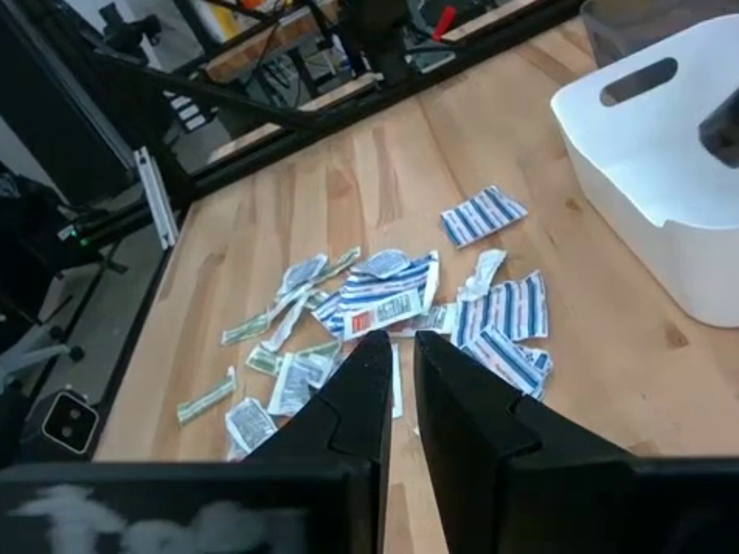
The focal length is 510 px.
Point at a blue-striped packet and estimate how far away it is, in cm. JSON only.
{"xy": [488, 211], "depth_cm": 43.5}
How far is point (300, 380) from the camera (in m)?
0.376
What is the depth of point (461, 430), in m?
0.074
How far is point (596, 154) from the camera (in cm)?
39.7
